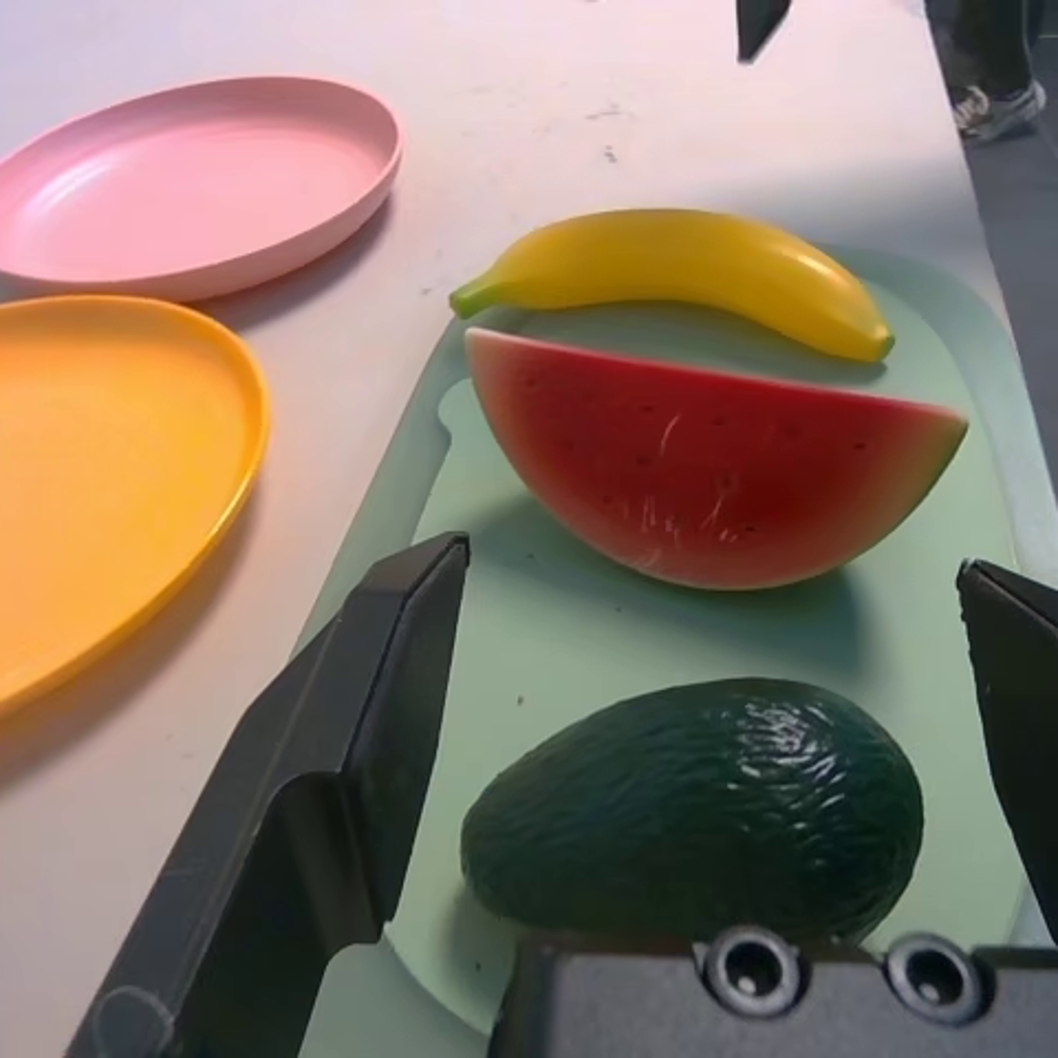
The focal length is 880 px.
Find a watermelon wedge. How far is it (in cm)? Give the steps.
Pixel: (713, 457)
Edges: (499, 443), (912, 512)
Apparent size = √((912 − 499)² + (512 − 443)²) = 419 px
Physical size ≈ 11.3 cm
Depth = focal length × physical size / apparent size = 880 × 11.3 / 419 = 23.7 cm
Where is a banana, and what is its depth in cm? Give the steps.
Pixel: (675, 265)
Edges: (501, 255), (869, 296)
Apparent size = √((869 − 501)² + (296 − 255)²) = 370 px
Physical size ≈ 14.4 cm
Depth = focal length × physical size / apparent size = 880 × 14.4 / 370 = 34.2 cm
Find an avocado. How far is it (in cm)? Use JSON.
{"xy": [697, 805], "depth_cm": 15.2}
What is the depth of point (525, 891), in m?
0.170
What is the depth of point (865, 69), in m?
0.507
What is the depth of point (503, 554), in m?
0.277
